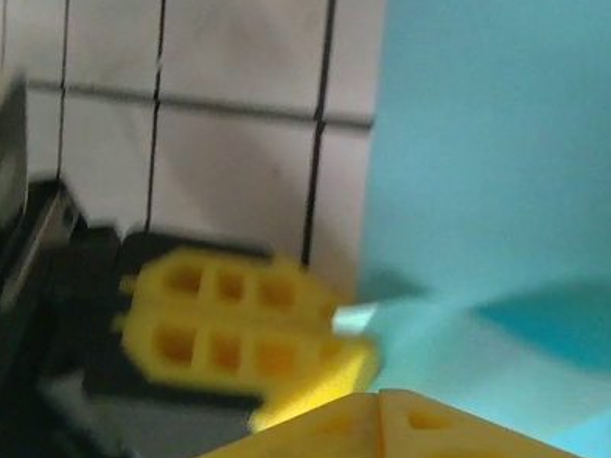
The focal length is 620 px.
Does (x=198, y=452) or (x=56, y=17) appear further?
(x=56, y=17)

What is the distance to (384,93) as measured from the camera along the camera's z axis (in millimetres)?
162

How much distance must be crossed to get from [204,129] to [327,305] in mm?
96

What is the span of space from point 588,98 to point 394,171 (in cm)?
5.5

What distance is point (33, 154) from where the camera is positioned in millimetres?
363

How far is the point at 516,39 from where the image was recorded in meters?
0.132

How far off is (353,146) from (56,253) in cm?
8.2

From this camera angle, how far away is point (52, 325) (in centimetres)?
15.3

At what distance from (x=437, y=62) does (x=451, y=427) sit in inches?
3.89

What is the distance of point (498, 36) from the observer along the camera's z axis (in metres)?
0.135

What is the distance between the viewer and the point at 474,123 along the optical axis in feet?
0.465

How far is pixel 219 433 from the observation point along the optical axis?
0.142 metres

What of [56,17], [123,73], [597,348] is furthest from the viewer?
[56,17]

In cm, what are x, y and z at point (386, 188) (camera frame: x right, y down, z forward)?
(2.2, -1.1, 16.4)

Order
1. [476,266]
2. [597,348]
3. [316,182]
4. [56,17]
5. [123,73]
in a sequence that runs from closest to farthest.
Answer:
[597,348], [476,266], [316,182], [123,73], [56,17]

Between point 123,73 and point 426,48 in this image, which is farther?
point 123,73

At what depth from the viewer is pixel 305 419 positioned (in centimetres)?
8.2

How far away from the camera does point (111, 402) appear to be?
13.5 cm

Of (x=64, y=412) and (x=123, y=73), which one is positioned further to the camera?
(x=123, y=73)

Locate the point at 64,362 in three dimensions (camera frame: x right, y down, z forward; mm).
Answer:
(-53, 30, 144)

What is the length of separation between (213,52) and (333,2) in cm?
6.3

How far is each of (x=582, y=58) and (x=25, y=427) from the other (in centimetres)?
14.3

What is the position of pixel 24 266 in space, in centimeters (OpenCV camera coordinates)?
(-7.0, 0.9, 16.0)
